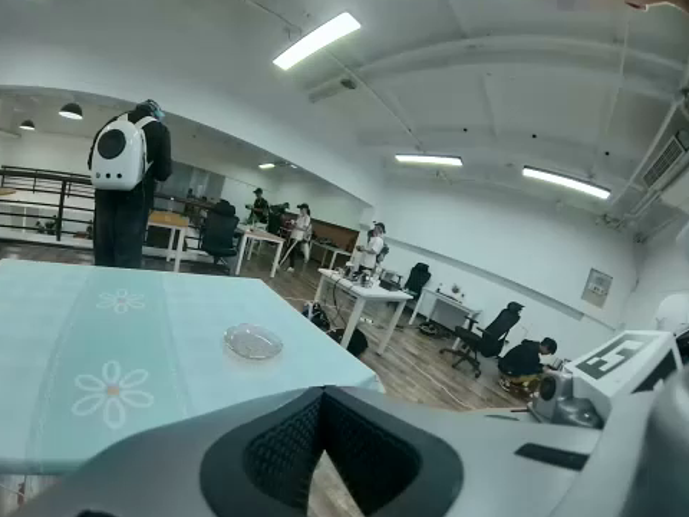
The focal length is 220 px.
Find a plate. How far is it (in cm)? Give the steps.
Position in the image: (253, 342)
Endpoints: (224, 341), (280, 341)
Size in pixels = 280 - 224 = 56 px
Physical size: about 15.4 cm
Distance from the camera = focal length * physical size / size in pixels = 220 * 15.4 / 56 = 60.5 cm
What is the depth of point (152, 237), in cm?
345.1
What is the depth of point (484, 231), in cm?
351.4
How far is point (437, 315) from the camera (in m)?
4.11
